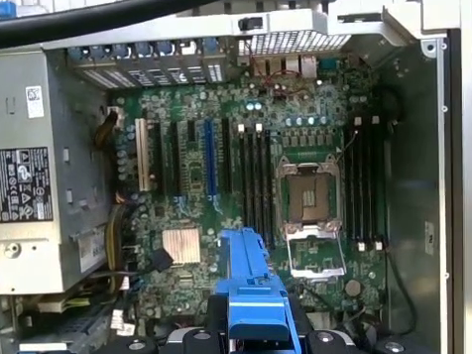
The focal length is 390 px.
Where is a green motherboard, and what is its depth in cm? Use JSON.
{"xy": [209, 153], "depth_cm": 47.0}
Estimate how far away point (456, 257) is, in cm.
32.7
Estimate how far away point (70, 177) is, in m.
0.37
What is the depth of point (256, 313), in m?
0.12
